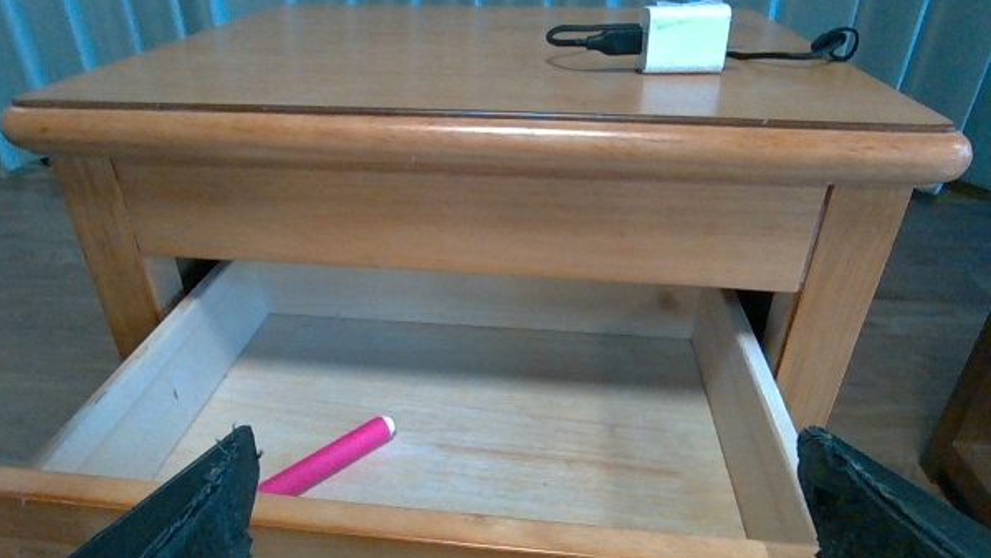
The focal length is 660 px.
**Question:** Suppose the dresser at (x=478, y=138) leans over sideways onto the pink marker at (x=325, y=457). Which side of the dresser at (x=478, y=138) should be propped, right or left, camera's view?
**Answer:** left

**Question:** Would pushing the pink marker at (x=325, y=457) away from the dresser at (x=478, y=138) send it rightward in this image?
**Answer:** no

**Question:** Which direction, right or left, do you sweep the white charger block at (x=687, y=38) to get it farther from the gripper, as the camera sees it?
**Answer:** right

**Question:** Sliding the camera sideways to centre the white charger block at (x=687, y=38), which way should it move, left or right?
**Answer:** right

